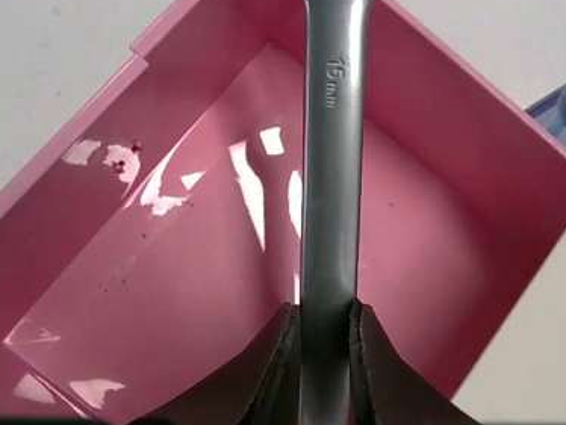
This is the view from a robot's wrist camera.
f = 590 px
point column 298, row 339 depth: 5 inches
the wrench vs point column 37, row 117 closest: the wrench
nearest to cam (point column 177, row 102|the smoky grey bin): no smoky grey bin in this image
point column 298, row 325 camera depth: 5 inches
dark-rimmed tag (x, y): dark-rimmed tag not visible
